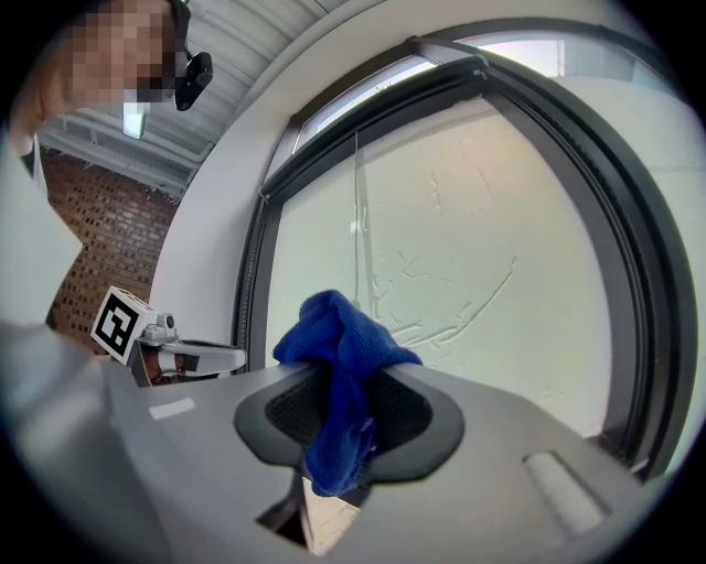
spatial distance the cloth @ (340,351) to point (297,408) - 0.040 m
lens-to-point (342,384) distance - 0.097 m
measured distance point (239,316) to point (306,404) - 0.523 m
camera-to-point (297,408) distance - 0.069 m
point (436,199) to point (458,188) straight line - 0.047 m
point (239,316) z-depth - 0.468 m
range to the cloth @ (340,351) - 0.096 m
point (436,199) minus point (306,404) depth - 0.203 m
